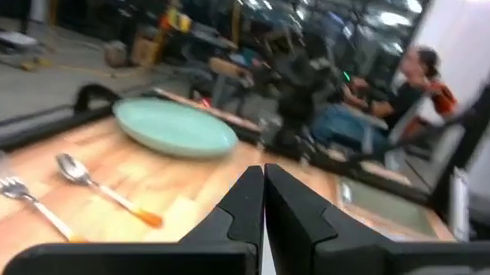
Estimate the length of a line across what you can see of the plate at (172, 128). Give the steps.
Physical size ≈ 24.4 cm
Edge pixels: (113, 111), (234, 146)
Apparent size = sqrt((234 - 113)^2 + (146 - 111)^2) = 126 px
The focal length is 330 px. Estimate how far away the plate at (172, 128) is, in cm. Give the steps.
Distance = focal length * physical size / apparent size = 330 * 24.4 / 126 = 63.9 cm
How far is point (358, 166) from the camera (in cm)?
76.6
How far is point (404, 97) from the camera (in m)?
2.170
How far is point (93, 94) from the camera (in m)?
0.695
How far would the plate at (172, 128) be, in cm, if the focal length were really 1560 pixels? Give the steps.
Distance = focal length * physical size / apparent size = 1560 * 24.4 / 126 = 302.1 cm
